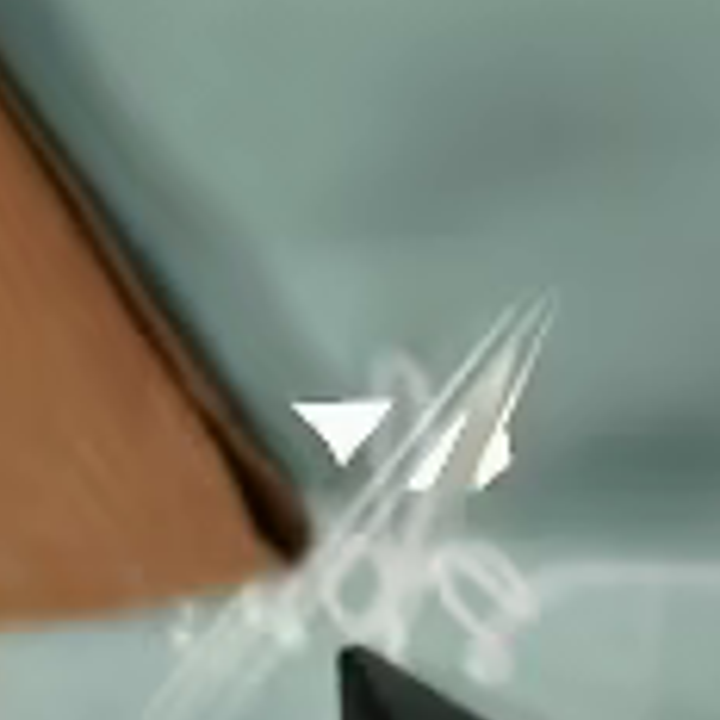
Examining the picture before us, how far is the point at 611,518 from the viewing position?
0.175m

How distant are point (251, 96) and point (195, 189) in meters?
0.017

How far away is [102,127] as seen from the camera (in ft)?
0.577

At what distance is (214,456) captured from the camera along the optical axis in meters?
0.201

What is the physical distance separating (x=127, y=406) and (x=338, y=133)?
61 mm

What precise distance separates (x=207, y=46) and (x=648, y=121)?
49mm

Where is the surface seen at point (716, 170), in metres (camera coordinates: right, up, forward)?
(0.034, 0.018, 0.144)

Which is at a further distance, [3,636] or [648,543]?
[3,636]

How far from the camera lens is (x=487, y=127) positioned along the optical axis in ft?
0.498

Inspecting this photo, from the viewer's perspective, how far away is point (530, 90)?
0.483ft

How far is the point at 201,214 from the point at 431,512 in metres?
0.049

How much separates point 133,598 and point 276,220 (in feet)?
0.281

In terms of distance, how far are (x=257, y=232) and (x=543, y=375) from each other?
0.038 m

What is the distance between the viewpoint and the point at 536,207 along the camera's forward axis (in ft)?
0.508

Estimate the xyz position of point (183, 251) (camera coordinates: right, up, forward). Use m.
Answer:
(-0.023, 0.014, 0.182)

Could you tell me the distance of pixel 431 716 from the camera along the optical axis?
0.556 feet

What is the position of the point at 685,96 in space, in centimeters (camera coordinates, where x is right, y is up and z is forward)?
(3.0, 2.5, 14.1)

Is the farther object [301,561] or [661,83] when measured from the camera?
[301,561]

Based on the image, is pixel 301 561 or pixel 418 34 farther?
pixel 301 561

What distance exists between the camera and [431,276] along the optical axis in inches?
6.55

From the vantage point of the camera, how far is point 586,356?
163 millimetres
